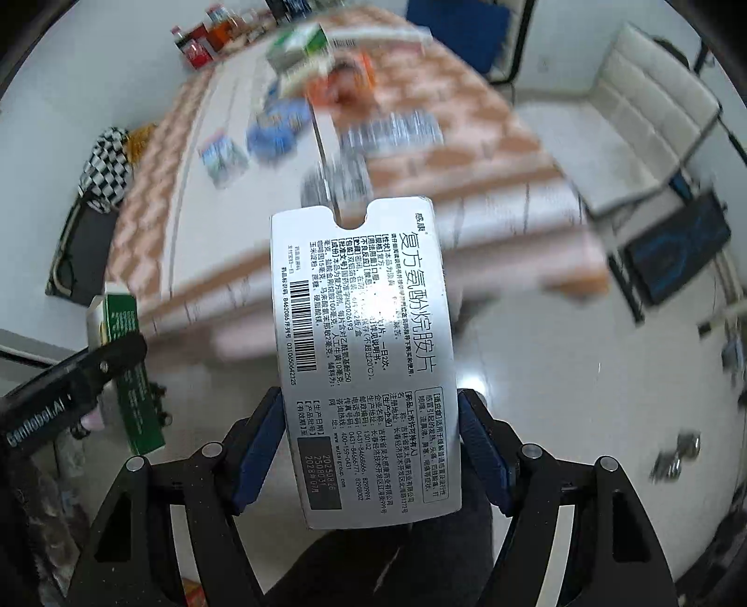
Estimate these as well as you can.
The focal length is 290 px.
**4in wide hole, the flat white medicine sleeve @ 367,356 pass or not**
yes

**What's the camera depth reading for the flat white medicine sleeve @ 367,356? Answer in inches.**
4.0in

